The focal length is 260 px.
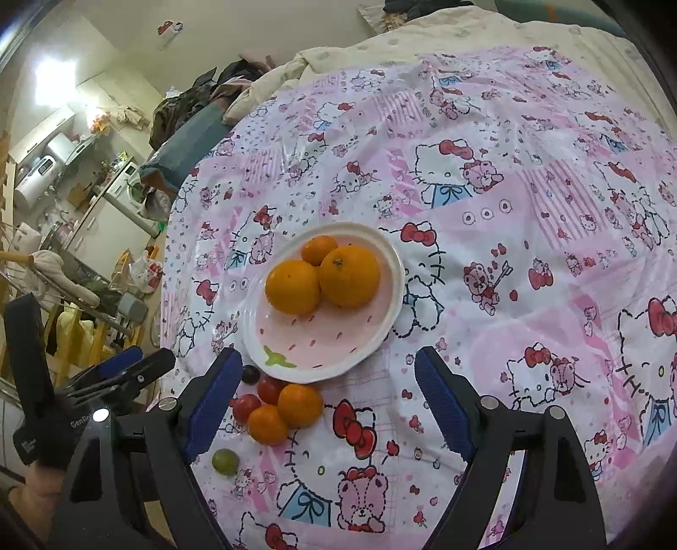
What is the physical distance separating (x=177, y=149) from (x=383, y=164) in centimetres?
50.2

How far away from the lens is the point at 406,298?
244 millimetres

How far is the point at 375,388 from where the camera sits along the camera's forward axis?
0.691 ft

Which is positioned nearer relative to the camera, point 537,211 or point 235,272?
point 537,211

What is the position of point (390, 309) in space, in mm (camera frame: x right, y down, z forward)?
(58, 25, 235)

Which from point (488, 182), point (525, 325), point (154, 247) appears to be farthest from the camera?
point (154, 247)

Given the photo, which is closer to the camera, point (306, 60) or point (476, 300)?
point (476, 300)

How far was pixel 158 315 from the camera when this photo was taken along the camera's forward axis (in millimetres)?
1473

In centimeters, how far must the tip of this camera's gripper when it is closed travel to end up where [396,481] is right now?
13.3

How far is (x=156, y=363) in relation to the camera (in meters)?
0.158

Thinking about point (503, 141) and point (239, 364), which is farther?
point (503, 141)

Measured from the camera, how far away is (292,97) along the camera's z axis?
2.031ft

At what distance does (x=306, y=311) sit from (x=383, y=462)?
0.173 metres

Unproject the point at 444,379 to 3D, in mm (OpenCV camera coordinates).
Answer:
(43, 36, 85)

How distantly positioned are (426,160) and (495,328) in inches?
9.73

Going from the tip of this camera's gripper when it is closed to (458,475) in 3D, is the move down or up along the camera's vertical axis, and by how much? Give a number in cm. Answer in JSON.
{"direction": "down", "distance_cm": 10.4}

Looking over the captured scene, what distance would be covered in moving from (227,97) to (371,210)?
33.13 inches

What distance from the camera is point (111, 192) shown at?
183.9 cm

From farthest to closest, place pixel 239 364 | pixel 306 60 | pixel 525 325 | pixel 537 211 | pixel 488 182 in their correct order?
pixel 306 60 → pixel 488 182 → pixel 537 211 → pixel 525 325 → pixel 239 364

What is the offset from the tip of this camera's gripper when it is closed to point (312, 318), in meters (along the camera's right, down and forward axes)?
(-0.019, 0.005, 0.168)

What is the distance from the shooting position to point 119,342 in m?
1.590

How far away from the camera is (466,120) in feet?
1.003

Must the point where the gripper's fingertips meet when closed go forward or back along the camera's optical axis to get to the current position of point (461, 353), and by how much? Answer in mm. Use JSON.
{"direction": "forward", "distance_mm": 64}

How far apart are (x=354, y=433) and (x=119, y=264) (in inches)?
90.79

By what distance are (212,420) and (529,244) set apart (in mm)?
280

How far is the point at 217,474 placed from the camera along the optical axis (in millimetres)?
222

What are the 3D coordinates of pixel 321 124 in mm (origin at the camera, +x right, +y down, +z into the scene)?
(-14, -338, 490)
